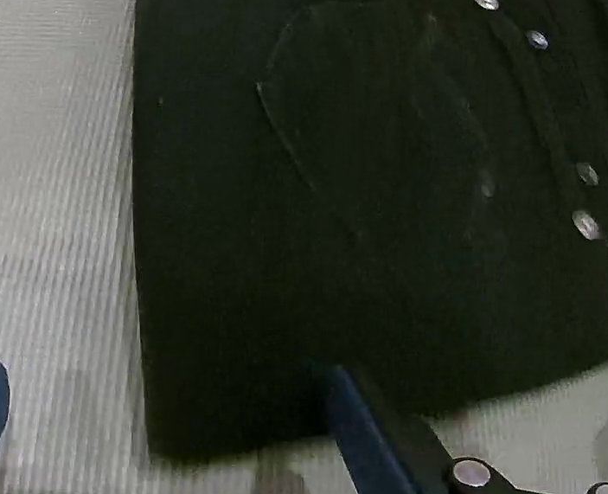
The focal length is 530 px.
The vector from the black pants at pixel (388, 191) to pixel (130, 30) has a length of 0.142 m.
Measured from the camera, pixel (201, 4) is 0.181 m away.
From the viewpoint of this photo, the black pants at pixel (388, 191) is 0.174 m away.
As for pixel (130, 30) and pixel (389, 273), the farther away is pixel (130, 30).
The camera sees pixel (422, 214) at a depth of 0.173 m.
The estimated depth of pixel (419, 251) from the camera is 0.167 m.
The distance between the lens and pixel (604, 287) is 0.174 m.
